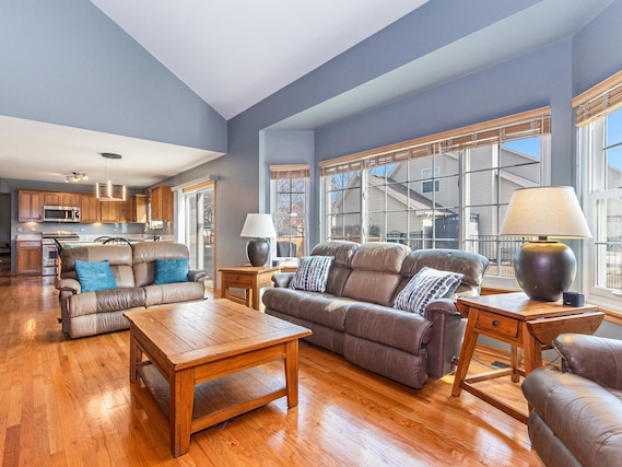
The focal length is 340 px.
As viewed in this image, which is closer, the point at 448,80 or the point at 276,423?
the point at 276,423

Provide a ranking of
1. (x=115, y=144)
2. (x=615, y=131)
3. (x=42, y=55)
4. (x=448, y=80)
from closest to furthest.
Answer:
(x=615, y=131) < (x=448, y=80) < (x=42, y=55) < (x=115, y=144)

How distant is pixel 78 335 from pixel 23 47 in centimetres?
317

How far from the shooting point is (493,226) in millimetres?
3018

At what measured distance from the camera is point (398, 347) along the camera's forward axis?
89.5 inches

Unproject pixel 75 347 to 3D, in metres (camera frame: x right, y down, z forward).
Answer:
(-2.17, 1.05, 3.14)

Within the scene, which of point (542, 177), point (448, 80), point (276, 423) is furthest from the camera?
point (448, 80)

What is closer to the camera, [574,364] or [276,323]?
[574,364]

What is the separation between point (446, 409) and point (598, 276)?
1478mm

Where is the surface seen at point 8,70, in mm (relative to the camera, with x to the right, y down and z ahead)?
(-3236, -1741, 3637)

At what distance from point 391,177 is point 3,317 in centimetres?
499

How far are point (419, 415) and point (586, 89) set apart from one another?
2.49 meters

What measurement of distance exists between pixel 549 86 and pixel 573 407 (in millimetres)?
2456

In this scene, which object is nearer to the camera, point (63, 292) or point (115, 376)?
point (115, 376)

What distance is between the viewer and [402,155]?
3594mm

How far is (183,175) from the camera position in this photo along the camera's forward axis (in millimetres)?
7063

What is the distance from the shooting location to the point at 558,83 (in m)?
2.56

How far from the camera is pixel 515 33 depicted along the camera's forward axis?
95.2 inches

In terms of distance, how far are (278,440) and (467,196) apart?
104 inches

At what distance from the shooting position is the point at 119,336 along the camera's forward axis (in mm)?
3466

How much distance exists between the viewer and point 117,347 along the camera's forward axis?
315 cm

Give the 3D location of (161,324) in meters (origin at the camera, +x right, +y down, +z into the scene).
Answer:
(-0.99, 0.60, 2.24)

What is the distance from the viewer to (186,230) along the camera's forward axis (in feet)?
24.1
